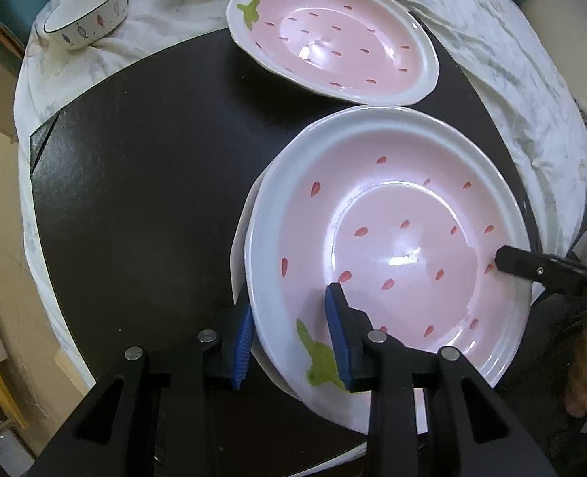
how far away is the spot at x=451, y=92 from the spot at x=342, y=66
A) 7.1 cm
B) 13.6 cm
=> B
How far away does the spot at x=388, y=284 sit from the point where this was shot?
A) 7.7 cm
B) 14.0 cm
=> B
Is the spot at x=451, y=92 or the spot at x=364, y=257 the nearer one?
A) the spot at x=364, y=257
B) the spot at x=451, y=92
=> A
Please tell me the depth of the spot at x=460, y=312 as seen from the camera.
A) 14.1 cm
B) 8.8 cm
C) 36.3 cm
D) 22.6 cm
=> A
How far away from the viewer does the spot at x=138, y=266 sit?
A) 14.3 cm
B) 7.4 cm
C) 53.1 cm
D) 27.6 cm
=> A
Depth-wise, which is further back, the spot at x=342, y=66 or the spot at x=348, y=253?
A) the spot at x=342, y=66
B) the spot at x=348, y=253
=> A
